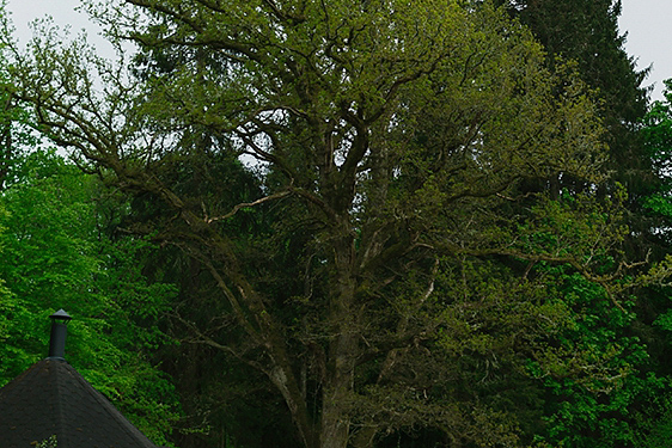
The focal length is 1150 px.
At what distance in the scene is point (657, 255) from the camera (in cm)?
3501

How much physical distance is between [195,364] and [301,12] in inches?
633

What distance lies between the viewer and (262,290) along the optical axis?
32312 mm

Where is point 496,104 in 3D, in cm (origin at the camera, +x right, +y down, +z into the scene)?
(322, -240, 2288)

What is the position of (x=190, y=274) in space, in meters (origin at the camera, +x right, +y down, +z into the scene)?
(-4.22, 1.45, 34.84)

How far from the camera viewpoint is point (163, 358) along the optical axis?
35.3m

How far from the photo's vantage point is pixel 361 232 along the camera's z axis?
2658 cm

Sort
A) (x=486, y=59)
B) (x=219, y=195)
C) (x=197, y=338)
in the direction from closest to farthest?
(x=486, y=59) < (x=197, y=338) < (x=219, y=195)

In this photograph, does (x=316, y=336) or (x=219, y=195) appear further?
(x=219, y=195)

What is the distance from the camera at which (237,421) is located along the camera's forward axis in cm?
3560

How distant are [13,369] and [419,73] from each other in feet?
44.4

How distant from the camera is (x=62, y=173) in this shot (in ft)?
112

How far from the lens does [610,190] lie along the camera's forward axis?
34.1 m

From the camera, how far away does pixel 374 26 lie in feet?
71.3

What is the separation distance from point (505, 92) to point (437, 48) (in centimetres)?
196

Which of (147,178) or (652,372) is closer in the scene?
(147,178)

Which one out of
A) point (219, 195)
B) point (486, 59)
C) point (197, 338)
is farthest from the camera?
point (219, 195)

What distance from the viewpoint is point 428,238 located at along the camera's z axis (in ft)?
82.3

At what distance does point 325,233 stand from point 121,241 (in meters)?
11.6

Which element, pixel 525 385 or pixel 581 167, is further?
pixel 525 385

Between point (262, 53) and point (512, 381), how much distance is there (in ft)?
43.0

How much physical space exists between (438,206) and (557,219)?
274 centimetres

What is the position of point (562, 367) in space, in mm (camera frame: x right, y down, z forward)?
(4648, 2955, 23480)
